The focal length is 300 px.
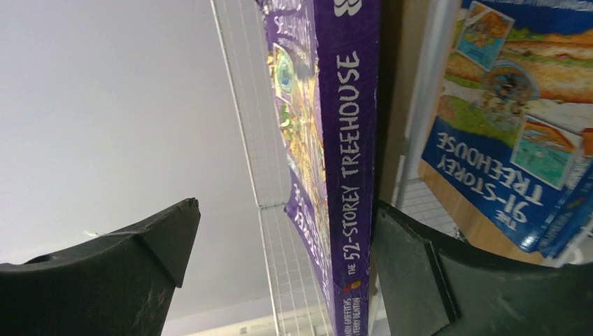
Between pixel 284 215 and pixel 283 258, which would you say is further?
pixel 284 215

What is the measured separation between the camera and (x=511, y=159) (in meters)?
0.22

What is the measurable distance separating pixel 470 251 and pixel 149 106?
0.44m

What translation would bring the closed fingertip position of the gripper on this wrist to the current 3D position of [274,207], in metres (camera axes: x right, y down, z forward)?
(-0.023, 0.033, 0.271)

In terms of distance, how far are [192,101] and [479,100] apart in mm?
356

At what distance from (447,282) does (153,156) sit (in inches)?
19.06

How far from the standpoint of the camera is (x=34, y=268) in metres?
0.06

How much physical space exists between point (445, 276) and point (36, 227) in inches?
25.93

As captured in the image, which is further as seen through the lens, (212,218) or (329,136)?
(212,218)

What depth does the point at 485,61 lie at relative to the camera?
0.23m

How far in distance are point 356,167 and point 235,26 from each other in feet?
0.72

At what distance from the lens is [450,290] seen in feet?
0.24

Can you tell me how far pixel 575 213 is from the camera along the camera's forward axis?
20.1 centimetres

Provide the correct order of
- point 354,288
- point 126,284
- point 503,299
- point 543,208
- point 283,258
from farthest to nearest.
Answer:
point 283,258, point 543,208, point 354,288, point 126,284, point 503,299

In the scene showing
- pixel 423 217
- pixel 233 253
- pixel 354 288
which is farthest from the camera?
pixel 233 253

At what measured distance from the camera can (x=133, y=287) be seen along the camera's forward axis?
0.293 feet

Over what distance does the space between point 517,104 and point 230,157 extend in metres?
0.40

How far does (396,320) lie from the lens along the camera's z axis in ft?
0.36

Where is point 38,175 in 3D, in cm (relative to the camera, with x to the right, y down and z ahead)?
(-39.1, 0.6, 45.2)

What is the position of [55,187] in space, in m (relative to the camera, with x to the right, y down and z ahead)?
(-0.380, 0.026, 0.472)

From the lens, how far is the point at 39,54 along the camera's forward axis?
35.6cm

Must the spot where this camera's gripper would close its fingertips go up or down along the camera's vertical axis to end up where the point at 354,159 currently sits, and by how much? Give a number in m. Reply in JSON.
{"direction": "up", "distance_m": 0.022}

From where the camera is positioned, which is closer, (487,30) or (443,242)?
(443,242)

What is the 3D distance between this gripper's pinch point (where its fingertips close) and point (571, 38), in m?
0.19

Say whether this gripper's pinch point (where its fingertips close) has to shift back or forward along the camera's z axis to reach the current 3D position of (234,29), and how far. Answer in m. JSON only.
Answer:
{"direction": "forward", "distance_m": 0.120}

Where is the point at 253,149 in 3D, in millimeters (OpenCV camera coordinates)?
(-50, -25, 352)

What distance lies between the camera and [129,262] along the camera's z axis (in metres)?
0.09
